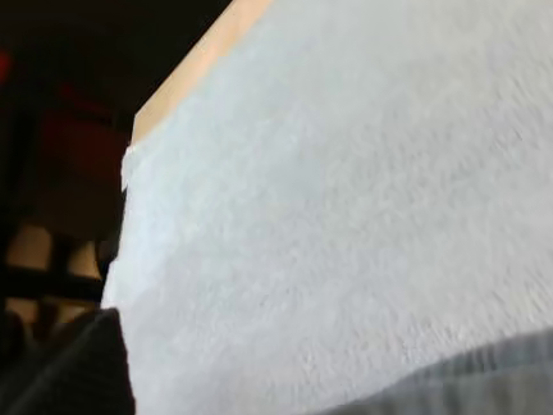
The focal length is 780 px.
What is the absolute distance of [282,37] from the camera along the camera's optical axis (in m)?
0.445

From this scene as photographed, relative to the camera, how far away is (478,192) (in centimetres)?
28.0

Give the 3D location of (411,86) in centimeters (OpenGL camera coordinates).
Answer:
(5.7, 5.1, -32.7)

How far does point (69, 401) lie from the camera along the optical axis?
3.46 inches

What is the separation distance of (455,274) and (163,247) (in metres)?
0.300

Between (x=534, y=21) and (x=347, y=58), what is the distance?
122 millimetres

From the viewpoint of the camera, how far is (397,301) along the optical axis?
31.0 cm

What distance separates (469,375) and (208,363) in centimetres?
21.2

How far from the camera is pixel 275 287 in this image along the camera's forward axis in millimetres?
399

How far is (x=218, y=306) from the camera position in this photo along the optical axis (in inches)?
17.80

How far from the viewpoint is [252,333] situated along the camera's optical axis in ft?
1.344

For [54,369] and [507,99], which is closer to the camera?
[54,369]

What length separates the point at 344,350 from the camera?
336mm

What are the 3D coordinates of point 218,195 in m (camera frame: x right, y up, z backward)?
(-0.036, 0.008, -0.485)

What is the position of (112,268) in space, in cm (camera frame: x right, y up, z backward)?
(-13.2, -4.9, -64.1)

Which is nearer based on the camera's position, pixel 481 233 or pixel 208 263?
pixel 481 233

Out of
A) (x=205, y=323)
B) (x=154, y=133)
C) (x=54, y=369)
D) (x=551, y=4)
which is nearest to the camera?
(x=54, y=369)

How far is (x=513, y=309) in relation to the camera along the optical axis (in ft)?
0.839

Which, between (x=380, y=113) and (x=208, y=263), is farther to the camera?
(x=208, y=263)

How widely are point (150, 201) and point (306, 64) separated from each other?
0.220 meters

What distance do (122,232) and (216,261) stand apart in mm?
192

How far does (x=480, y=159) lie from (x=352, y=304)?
0.091 m

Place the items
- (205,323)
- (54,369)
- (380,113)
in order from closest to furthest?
(54,369) → (380,113) → (205,323)
